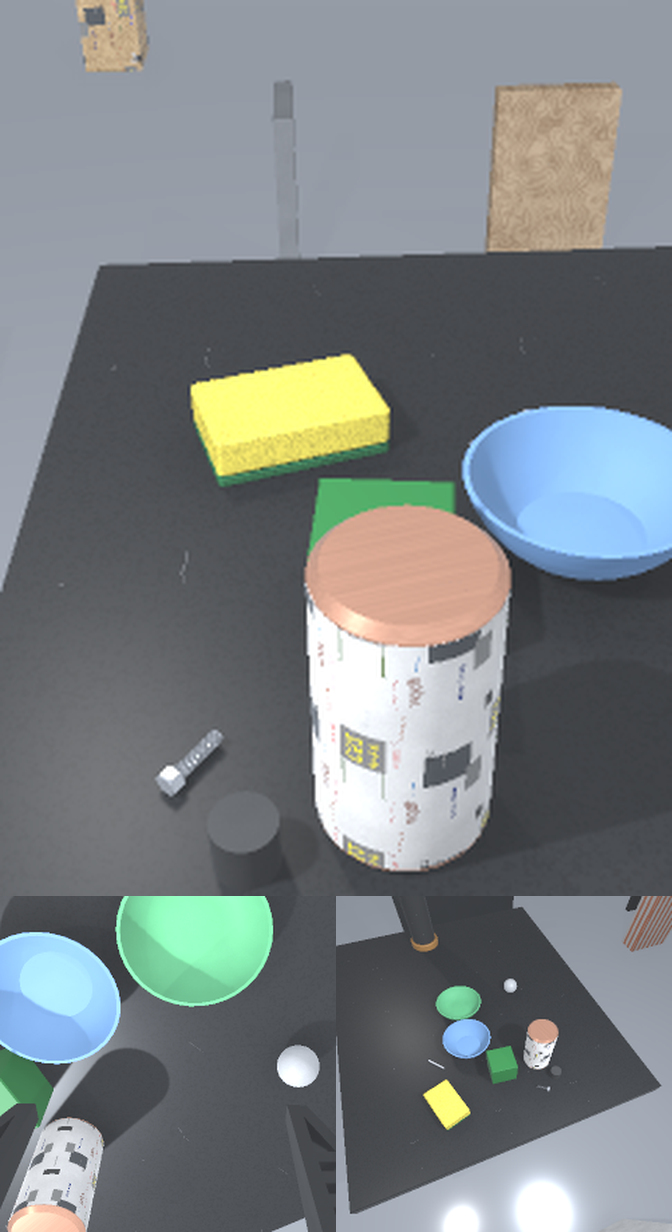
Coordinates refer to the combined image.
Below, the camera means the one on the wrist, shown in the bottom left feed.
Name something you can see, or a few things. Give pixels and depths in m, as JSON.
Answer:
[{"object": "ball", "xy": [297, 1066], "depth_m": 0.442}, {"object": "bowl", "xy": [194, 930], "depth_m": 0.409}, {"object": "can", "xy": [57, 1189], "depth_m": 0.441}]

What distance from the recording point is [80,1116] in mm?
525

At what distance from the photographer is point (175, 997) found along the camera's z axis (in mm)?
419

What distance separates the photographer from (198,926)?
407 millimetres

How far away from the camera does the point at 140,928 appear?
40.4cm

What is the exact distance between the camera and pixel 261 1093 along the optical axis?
504 millimetres

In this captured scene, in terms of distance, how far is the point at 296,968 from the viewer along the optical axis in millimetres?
429
